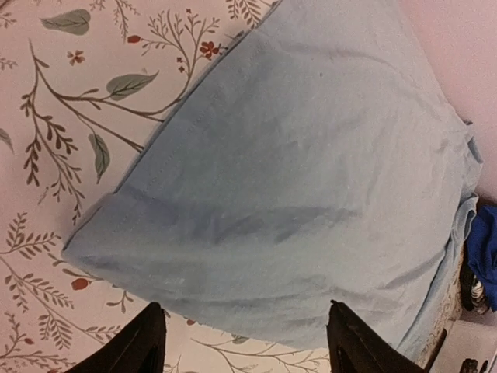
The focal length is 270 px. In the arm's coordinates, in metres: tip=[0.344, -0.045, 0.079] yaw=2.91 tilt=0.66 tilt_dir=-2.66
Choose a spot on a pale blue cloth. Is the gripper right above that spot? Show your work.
Pale blue cloth: at (307, 179)
Spot straight below the gripper: (185, 260)
Gap right in the image ≈ 0.101 m
Gap up in the image ≈ 0.051 m
Image right, in the arm's axes = (cos(yaw), sin(yaw)) = (cos(2.91), sin(2.91)) = (-0.973, 0.230)
Image up, in the arm's axes = (-sin(yaw), cos(yaw)) = (-0.230, -0.973)
Move = gap right * image right + gap up * image up = 0.101 * (-0.973, 0.230) + 0.051 * (-0.230, -0.973) = (-0.110, -0.026) m
New position = tip + move = (0.344, -0.045) + (-0.110, -0.026) = (0.234, -0.071) m
Length of the move = sqrt((-0.110)^2 + (-0.026)^2) = 0.113 m
Lined up (within 0.02 m)? 0.113 >= 0.02, so no
